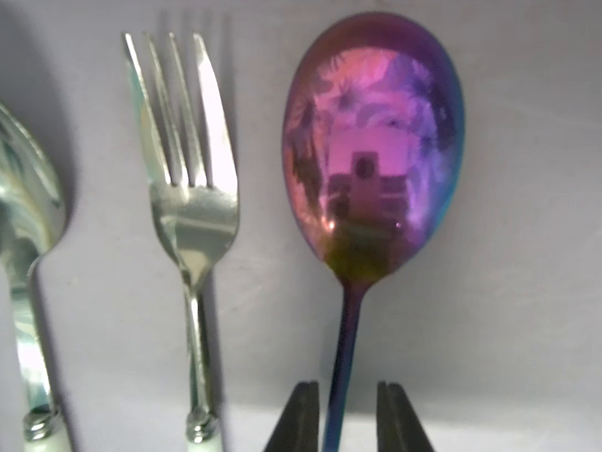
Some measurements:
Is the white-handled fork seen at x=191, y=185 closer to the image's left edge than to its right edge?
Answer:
Yes
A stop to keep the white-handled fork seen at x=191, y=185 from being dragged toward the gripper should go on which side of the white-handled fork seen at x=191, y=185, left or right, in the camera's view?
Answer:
Right
